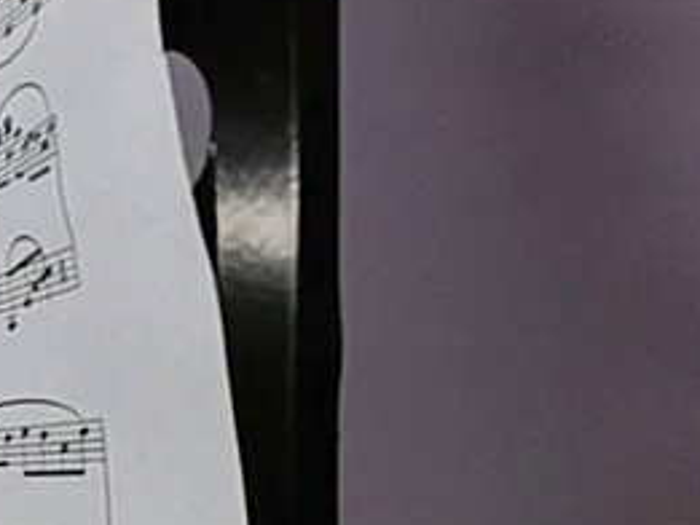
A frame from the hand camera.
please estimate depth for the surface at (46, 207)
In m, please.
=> 0.134 m.
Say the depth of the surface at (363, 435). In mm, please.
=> Approximately 752 mm.
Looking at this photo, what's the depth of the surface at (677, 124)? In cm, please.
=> Looks like 55.7 cm.
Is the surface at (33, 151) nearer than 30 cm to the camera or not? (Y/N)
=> Y
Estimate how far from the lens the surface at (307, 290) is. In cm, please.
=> About 10.3 cm from the camera.
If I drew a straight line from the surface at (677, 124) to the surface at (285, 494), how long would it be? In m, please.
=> The distance is about 0.516 m.
